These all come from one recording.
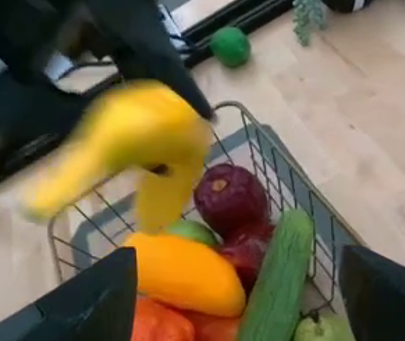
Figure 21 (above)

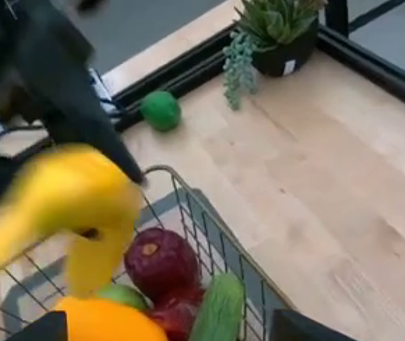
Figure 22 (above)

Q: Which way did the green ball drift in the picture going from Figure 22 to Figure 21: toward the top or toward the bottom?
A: toward the top
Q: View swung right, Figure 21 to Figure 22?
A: yes
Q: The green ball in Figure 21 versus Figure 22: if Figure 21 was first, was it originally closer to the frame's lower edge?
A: no
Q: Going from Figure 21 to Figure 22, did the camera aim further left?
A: no
